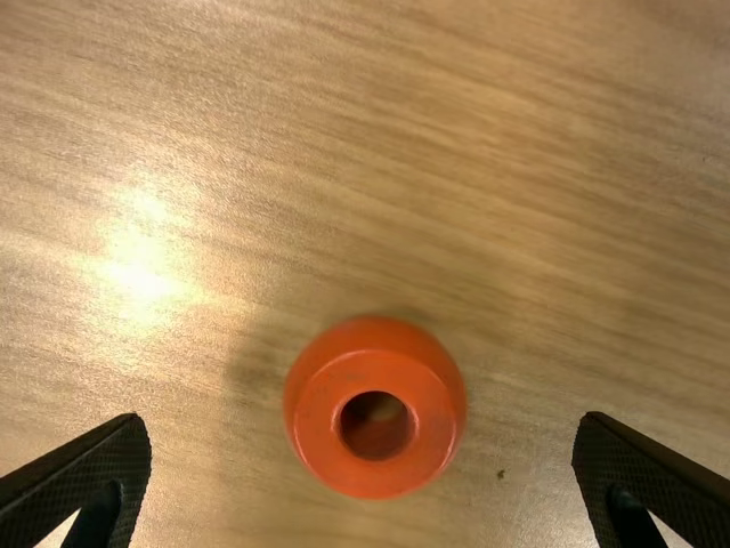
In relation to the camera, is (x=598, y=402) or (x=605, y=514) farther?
(x=598, y=402)

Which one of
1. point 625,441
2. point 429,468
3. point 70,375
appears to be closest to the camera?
point 625,441

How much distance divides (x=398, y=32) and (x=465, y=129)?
27 mm

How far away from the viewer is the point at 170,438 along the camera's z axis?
4.83 inches

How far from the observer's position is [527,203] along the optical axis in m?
0.107

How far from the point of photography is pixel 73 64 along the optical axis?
105mm

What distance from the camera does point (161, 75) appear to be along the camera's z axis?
0.104m

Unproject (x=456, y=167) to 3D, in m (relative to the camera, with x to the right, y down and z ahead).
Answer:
(0.024, -0.026, 0.106)

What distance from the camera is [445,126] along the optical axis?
4.11 inches

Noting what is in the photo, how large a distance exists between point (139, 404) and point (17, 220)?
0.188ft

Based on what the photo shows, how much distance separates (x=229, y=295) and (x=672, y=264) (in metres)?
0.112

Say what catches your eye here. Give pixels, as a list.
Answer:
- orange ring [374,477]

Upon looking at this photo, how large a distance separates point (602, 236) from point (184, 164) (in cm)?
10.4

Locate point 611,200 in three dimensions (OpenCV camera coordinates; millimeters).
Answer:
(62, -18, 106)

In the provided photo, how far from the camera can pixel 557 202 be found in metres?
0.107

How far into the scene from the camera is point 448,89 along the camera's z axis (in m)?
0.103

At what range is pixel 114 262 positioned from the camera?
0.372 feet

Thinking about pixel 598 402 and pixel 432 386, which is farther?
pixel 598 402
